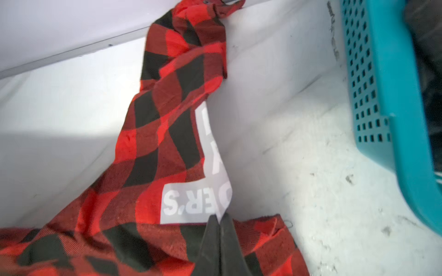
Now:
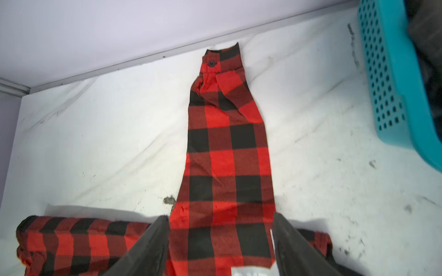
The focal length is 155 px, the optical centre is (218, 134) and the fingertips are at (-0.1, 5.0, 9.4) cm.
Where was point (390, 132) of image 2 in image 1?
[371, 147]
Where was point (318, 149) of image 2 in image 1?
[289, 162]
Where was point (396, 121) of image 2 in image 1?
[379, 139]
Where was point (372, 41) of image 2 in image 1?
[355, 25]
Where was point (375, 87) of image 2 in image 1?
[356, 88]
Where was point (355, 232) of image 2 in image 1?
[328, 257]
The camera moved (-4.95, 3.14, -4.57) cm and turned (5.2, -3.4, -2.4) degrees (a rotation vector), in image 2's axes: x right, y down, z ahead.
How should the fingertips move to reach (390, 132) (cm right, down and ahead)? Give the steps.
Same point in image 1: (371, 147)
Lens distortion: small
Corrected for the turn = (371, 147) rotated by (-5.2, 3.4, 2.4) degrees = (392, 170)
Parallax in y = 170 - 132 = 38 px
Pixels from centre = 170 - 134 = 36 px
Depth = (focal length × move down - pixels from centre × move ahead) / parallax = (155 × 3.14 - 36 × (-4.57)) / 38 = (486.7 - (-164.52)) / 38 = 651.22 / 38 = 17.1 cm
Right of the camera = (x - centre x) × depth / focal length = (390 - 218) × 17.1 / 155 = 19.0 cm
Down from the camera = (y - centre y) × depth / focal length = (132 - 134) × 17.1 / 155 = -0.2 cm
From the fingertips = (right, down, depth) - fingertips = (19.0, -0.2, 17.1) - (-0.1, 5.0, 9.4) = (19.1, -5.2, 7.7) cm
Between the fingers? no
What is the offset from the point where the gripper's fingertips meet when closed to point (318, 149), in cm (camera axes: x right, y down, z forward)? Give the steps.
Same point in image 1: (289, 162)
Lens distortion: small
Corrected for the turn = (289, 162) rotated by (-5.2, 3.4, 2.4) degrees = (301, 181)
Parallax in y = 181 - 149 = 32 px
Pixels from centre = 181 - 134 = 47 px
Depth = (focal length × move down - pixels from centre × move ahead) / parallax = (155 × 3.14 - 47 × (-4.57)) / 32 = (486.7 - (-214.79)) / 32 = 701.49 / 32 = 21.9 cm
Right of the camera = (x - centre x) × depth / focal length = (318 - 218) × 21.9 / 155 = 14.1 cm
Down from the camera = (y - centre y) × depth / focal length = (149 - 134) × 21.9 / 155 = 2.1 cm
From the fingertips = (right, down, depth) - fingertips = (14.1, 2.1, 21.9) - (-0.1, 5.0, 9.4) = (14.2, -2.9, 12.5) cm
Between the fingers? no
